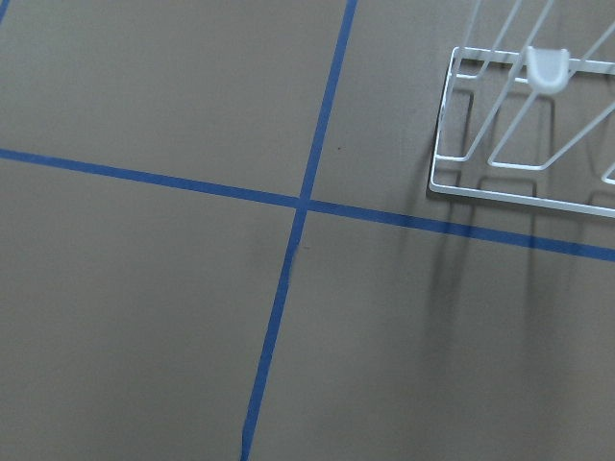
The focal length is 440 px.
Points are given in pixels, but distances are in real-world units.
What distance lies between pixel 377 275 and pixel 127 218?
236mm

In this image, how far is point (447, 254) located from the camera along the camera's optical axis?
1.189ft

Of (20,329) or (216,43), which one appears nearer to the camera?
(20,329)

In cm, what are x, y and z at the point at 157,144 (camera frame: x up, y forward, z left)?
(8.2, 43.0, 14.7)

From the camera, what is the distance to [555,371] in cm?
32.9

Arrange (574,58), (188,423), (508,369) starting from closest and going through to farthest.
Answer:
(508,369), (188,423), (574,58)

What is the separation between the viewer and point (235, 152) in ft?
1.361

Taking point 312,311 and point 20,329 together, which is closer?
point 312,311

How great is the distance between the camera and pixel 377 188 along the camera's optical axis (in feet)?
1.263

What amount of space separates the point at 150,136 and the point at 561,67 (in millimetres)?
352

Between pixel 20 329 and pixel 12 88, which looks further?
pixel 12 88

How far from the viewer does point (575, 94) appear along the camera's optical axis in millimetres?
377

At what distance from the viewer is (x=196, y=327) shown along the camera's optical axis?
0.379 meters

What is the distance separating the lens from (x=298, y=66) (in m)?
0.427

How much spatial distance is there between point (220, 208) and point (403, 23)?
0.245 m

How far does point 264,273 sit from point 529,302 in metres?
0.213

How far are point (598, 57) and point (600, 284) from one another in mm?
198

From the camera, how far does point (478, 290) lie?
352 mm

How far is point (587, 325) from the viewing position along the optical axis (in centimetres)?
33.4

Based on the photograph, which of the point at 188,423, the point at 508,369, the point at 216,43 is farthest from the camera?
the point at 216,43

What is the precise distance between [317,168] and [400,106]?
3.69 inches

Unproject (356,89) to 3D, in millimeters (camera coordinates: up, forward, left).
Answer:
(129, 411, -45)

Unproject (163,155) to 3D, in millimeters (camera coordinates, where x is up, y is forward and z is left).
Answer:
(71, 426, 139)
